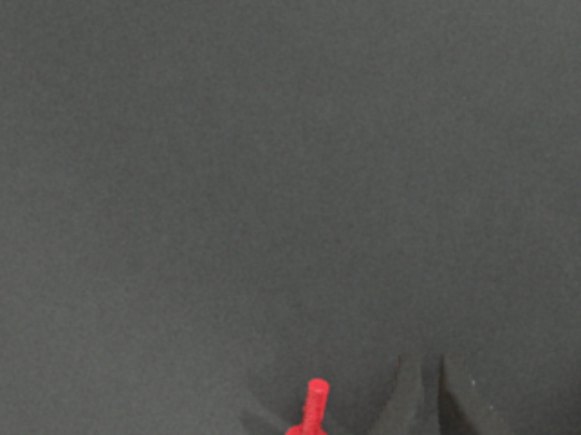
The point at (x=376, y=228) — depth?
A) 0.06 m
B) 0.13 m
B
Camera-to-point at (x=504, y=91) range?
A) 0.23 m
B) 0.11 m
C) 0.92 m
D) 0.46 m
B
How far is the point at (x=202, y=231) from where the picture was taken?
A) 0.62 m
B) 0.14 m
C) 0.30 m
B
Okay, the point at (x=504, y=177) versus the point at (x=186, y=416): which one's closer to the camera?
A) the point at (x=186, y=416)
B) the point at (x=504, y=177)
B
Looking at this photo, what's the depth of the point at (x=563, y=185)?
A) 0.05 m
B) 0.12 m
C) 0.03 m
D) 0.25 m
B
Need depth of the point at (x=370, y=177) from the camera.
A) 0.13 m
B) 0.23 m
A
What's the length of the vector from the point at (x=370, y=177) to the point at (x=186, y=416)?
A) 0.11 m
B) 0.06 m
A
